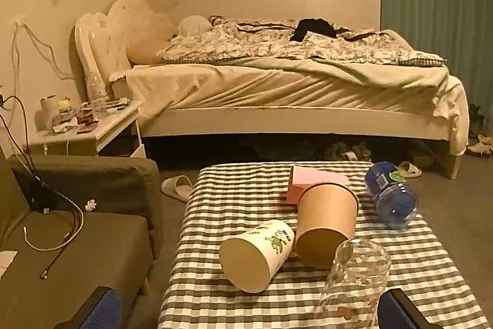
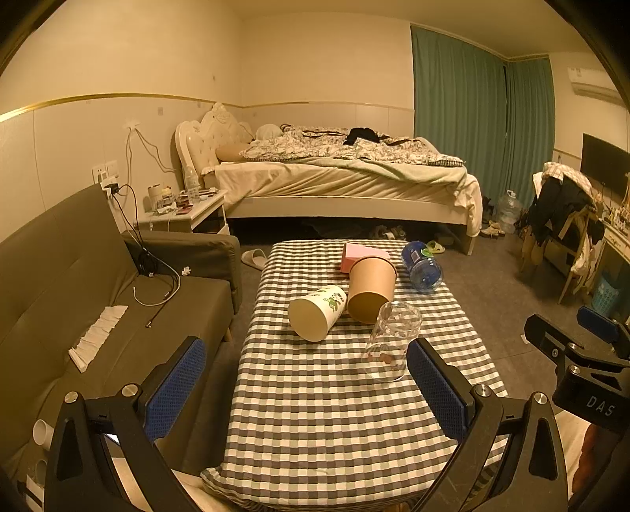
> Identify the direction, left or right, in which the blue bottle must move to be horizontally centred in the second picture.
left
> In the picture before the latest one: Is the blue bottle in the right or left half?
right
